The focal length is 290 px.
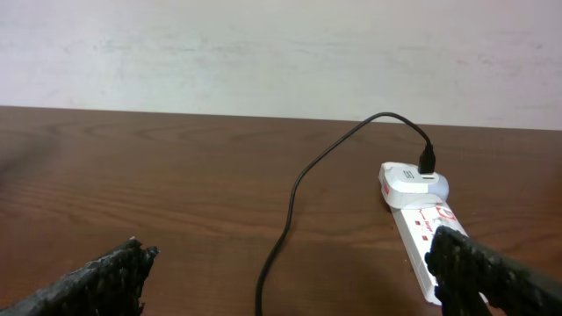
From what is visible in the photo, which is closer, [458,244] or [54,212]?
[458,244]

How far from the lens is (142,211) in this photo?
367 millimetres

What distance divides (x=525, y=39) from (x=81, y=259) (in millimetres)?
760

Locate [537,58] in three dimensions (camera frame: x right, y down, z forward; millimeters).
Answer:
(480, -182, 522)

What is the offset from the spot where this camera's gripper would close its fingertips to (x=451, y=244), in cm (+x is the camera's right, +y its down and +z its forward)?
(5.1, -0.9, -1.2)

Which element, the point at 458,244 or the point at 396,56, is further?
the point at 396,56

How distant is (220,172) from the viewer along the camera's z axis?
1.457 feet

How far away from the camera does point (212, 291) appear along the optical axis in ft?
0.88

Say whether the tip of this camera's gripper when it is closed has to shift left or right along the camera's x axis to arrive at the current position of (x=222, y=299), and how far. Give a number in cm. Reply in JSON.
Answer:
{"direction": "left", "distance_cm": 5.1}

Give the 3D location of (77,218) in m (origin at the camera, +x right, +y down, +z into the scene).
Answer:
(-0.254, 0.077, 0.357)

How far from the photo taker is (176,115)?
25.18 inches

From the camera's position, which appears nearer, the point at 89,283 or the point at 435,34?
the point at 89,283

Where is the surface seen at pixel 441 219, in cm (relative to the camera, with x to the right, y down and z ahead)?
(18.0, 6.9, 31.3)

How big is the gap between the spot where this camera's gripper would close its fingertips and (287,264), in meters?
0.22

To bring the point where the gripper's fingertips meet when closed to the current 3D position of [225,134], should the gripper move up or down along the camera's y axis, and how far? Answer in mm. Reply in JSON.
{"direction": "up", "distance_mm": 78}

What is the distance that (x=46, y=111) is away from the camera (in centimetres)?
65.8

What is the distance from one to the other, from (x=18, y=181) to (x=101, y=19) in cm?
34.2

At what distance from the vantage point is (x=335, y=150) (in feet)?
1.66

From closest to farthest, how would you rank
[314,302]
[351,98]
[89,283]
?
[89,283] → [314,302] → [351,98]

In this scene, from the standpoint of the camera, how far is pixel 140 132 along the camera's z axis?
1.850 feet

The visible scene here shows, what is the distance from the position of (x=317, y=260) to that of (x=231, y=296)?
0.312 ft

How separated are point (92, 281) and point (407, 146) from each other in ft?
1.75

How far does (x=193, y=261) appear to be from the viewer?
300 millimetres

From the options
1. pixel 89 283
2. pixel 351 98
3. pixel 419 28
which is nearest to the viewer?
pixel 89 283

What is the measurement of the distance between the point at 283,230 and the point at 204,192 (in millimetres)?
131

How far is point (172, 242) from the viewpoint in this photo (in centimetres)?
32.2

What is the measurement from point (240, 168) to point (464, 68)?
1.532ft
